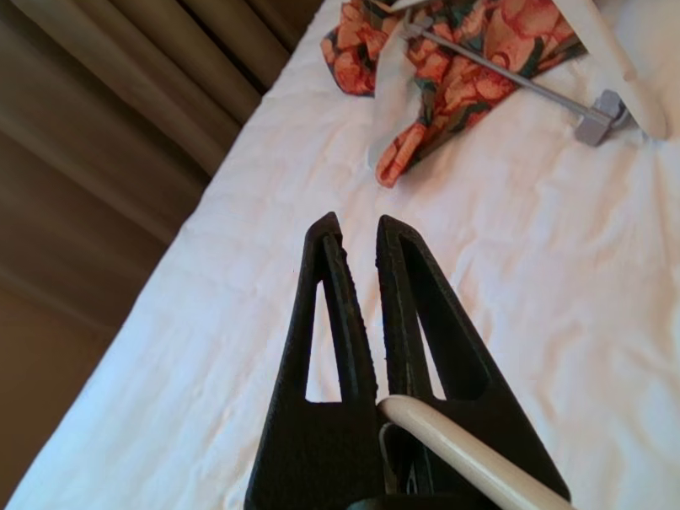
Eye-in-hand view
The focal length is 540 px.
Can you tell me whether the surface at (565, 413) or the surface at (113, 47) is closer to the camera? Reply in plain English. The nearer one is the surface at (565, 413).
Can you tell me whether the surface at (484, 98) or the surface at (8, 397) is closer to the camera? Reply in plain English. The nearer one is the surface at (484, 98).
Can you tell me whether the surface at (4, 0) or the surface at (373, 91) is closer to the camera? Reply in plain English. The nearer one is the surface at (373, 91).
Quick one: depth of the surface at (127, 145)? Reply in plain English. Looks like 1.45 m.
